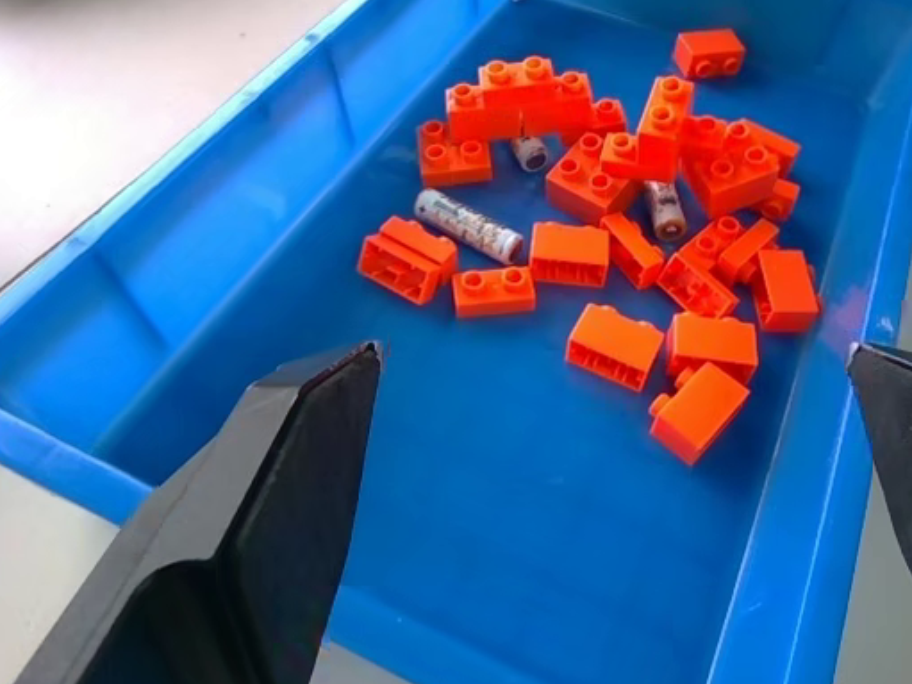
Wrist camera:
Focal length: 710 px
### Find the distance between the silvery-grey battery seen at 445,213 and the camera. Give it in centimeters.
It's roughly 27.0 cm from the lens.

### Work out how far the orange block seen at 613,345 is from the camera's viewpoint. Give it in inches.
It's about 9.4 in away.

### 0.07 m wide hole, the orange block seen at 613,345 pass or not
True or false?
True.

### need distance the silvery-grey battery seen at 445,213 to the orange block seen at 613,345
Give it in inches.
That's roughly 3.4 in.

